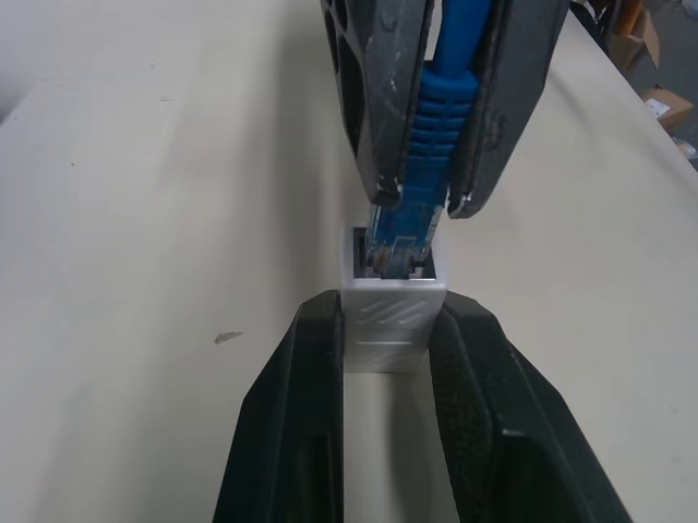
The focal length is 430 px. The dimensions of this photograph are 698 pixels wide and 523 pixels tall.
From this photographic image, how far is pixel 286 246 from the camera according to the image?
0.432 ft

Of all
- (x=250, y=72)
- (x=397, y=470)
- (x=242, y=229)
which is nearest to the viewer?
(x=397, y=470)

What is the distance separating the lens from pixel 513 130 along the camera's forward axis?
0.063 meters

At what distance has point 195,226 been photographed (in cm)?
13.5

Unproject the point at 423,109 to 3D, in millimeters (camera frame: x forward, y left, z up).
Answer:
(61, -11, 22)

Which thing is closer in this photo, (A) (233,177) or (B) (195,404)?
(B) (195,404)

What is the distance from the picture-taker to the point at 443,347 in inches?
3.22

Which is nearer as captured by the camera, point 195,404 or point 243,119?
point 195,404

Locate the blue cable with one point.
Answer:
(426, 130)

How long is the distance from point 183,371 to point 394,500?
57mm

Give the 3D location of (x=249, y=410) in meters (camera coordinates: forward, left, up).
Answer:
(0.064, 0.015, -0.022)

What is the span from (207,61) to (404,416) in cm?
18.2

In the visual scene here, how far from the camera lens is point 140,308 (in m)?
0.115

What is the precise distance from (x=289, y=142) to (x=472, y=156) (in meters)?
0.116

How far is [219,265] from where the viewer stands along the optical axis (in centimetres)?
12.6

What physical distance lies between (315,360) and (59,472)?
0.217 ft

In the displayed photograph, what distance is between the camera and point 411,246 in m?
0.078

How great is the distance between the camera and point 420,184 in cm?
7.0

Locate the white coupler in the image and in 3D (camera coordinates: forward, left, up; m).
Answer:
(390, 339), at (0.093, -0.009, -0.016)
